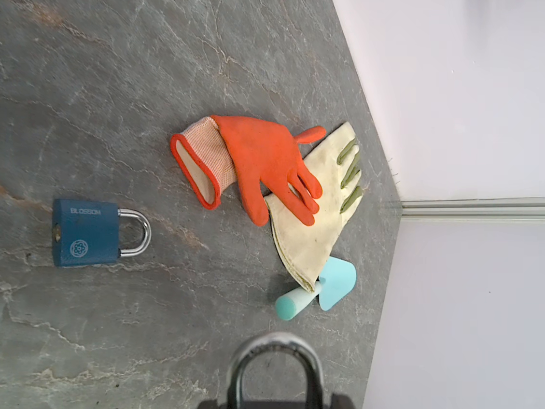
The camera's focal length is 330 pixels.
The orange glove at (x=262, y=148) lies at a distance from the cream glove at (x=304, y=245) of about 0.150 metres.
Edge to edge, the padlock at (x=85, y=222) spans 0.036 metres.
In real life, the padlock at (x=85, y=222) is about 0.063 metres long.
The pale blue trowel lies at roughly 0.477 metres from the camera.
